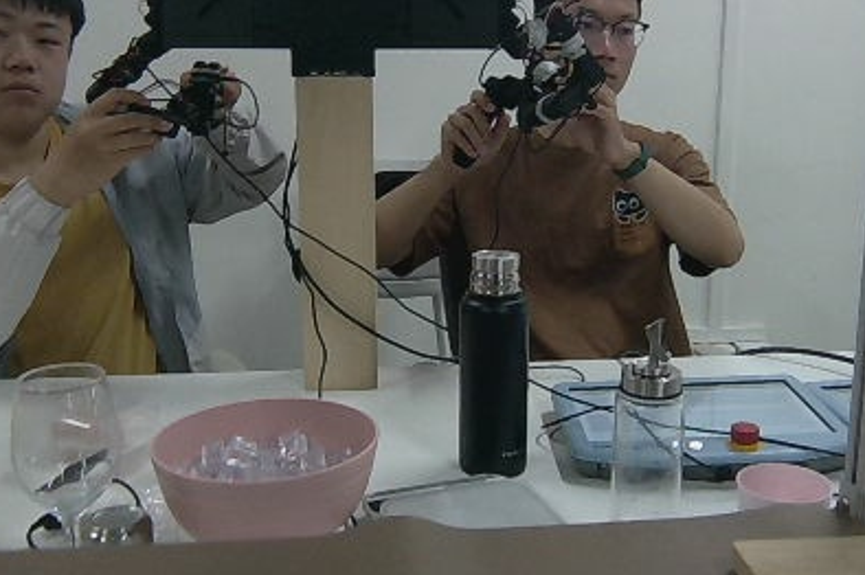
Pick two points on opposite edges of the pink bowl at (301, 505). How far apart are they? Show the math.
Real size ~ 17.3 cm
Opposite edges: (154, 469), (369, 469)
Size in the image = 369 - 154 = 215 px
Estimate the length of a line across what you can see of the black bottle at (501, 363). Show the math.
Real size ~ 6.6 cm
Opposite edges: (459, 363), (525, 363)
Size in the image = 525 - 459 = 66 px
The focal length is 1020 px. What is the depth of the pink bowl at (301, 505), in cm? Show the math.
Depth = focal length * real size / size in the image = 1020 * 17.3 / 215 = 82.1 cm
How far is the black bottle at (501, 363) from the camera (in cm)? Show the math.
Depth = focal length * real size / size in the image = 1020 * 6.6 / 66 = 102.0 cm
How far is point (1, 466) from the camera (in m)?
1.06
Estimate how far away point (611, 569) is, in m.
0.65
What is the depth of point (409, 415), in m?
1.20
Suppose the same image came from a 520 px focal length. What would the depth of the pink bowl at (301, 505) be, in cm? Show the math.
Depth = focal length * real size / size in the image = 520 * 17.3 / 215 = 41.8 cm
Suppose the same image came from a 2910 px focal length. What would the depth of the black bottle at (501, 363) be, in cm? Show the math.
Depth = focal length * real size / size in the image = 2910 * 6.6 / 66 = 291.0 cm
